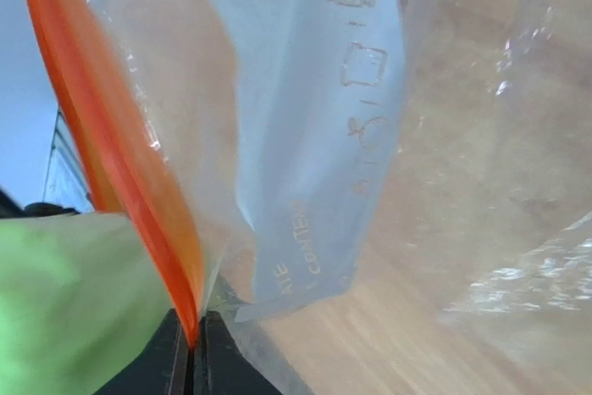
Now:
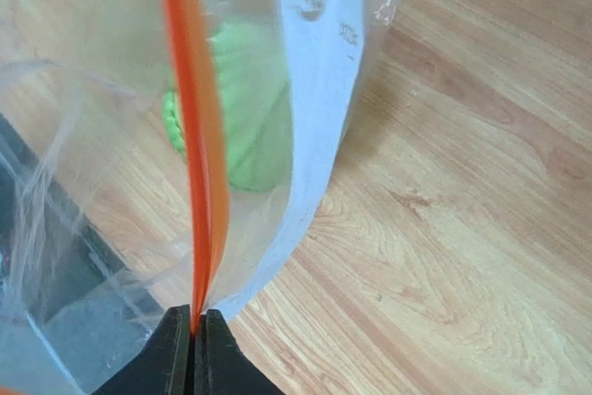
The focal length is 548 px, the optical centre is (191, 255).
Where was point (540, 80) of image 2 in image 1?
out of view
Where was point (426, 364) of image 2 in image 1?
out of view
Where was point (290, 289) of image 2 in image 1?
[402, 314]
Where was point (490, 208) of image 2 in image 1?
out of view
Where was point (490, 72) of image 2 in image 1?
out of view
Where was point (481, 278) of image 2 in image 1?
out of view
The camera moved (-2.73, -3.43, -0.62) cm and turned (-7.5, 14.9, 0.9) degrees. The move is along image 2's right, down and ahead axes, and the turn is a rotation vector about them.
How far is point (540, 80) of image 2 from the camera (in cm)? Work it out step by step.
Same point in image 1: out of view, so can't triangulate
Depth by eye ≈ 25.9 cm
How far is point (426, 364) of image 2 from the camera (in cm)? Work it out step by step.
Same point in image 1: out of view, so can't triangulate
Depth by eye ≈ 31.9 cm
